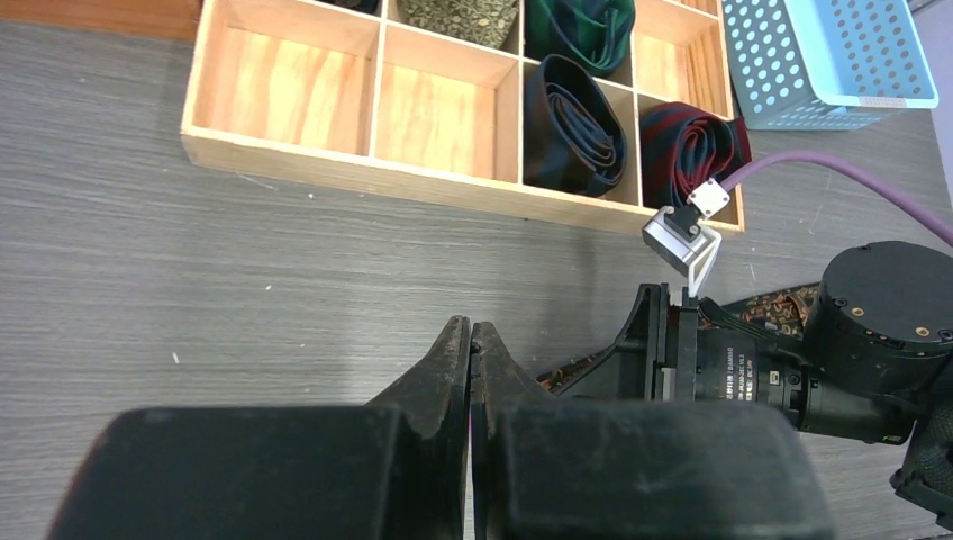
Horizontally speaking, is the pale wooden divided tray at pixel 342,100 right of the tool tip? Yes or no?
No
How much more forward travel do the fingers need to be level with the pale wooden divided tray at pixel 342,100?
254 mm
